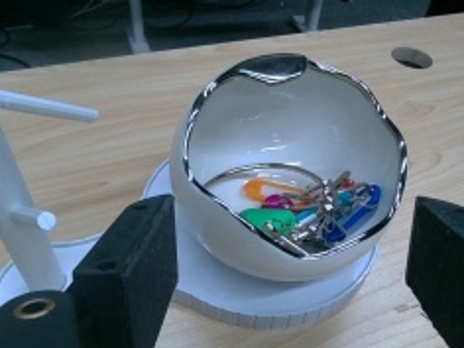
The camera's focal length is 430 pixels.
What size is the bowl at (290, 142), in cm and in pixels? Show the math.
Actual size ~ 12.2 cm
Opposite edges: (186, 119), (388, 220)
Size in the image = sqrt((388 - 186)**2 + (220 - 119)**2) = 226 px
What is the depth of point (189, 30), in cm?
178.7
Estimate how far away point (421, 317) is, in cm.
27.4
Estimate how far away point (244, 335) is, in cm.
25.4
